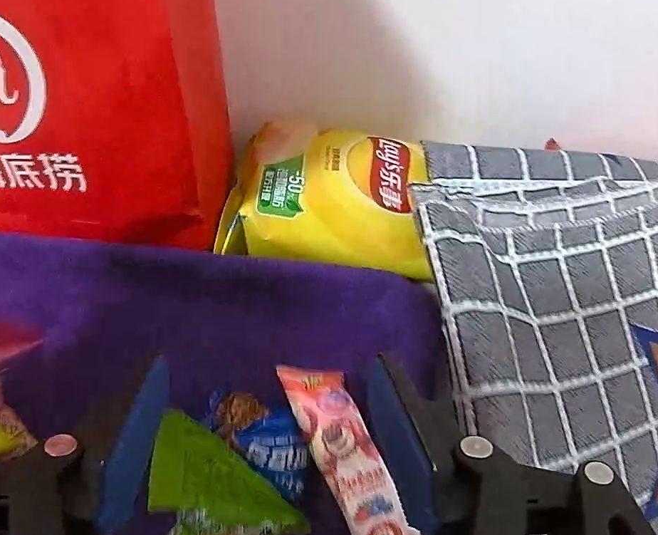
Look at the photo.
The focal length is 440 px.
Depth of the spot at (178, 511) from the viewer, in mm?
Roughly 132 mm
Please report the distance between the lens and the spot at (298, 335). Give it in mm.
Roughly 250 mm
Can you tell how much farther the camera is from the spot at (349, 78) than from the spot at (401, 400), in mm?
Roughly 212 mm
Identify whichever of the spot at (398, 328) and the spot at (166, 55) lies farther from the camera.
The spot at (398, 328)
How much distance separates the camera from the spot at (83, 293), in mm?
Roughly 252 mm
